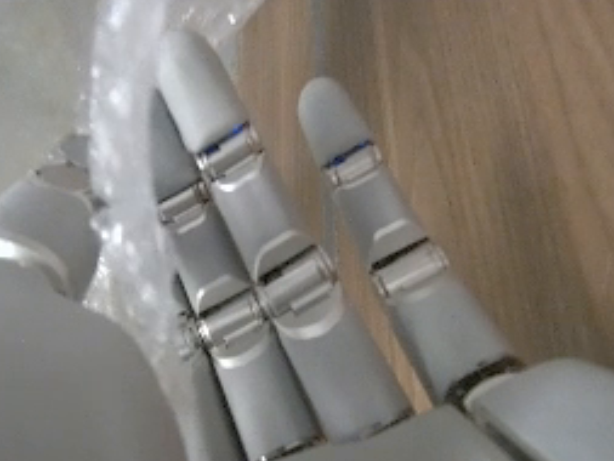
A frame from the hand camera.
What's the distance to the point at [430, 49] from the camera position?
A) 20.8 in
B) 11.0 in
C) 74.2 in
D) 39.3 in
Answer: B)
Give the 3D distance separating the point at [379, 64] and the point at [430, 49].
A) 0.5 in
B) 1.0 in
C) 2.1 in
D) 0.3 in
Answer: C)
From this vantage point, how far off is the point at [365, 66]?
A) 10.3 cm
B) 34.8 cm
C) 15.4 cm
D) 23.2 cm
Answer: B)
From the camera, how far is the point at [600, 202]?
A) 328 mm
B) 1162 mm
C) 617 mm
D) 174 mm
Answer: D)
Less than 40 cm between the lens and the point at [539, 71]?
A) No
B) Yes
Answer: B)
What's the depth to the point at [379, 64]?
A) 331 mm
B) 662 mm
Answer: A)
